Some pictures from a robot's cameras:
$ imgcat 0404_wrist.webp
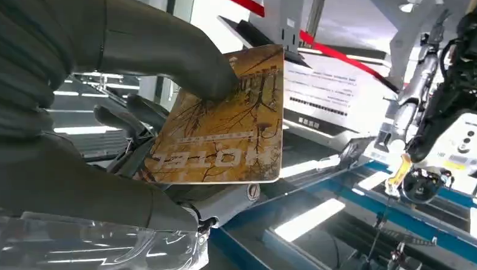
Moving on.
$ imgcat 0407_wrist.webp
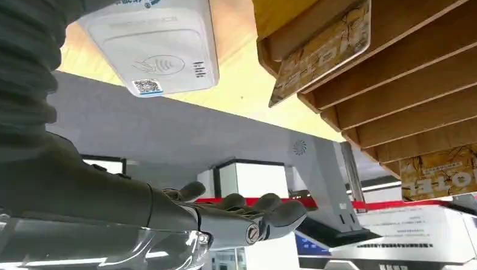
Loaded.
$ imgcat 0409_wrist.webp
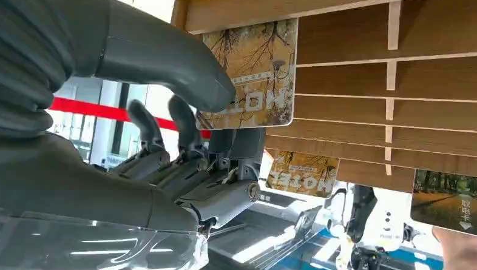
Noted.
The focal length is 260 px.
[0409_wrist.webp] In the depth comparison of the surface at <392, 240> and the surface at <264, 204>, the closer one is the surface at <392, 240>.
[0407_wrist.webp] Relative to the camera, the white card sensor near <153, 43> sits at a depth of 0.2 m.
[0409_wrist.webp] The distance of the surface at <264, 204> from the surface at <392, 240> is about 6.3 m.
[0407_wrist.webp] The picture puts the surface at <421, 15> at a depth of 0.1 m.
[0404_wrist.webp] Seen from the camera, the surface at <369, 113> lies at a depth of 6.8 m.
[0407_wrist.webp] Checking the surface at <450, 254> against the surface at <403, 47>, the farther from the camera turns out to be the surface at <450, 254>.
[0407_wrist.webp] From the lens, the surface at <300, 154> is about 1.5 m away.
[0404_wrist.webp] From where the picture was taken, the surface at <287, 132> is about 8.1 m away.
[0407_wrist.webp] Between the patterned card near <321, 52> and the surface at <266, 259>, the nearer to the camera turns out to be the patterned card near <321, 52>.
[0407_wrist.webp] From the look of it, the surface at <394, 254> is 6.6 m from the camera.
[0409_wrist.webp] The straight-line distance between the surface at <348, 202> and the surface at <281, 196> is 6.0 m.
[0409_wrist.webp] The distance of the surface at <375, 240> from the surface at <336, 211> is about 0.3 m.
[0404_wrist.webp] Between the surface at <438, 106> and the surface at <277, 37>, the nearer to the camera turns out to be the surface at <277, 37>.
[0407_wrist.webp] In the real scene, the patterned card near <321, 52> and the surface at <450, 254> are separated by 7.8 m, point to point.
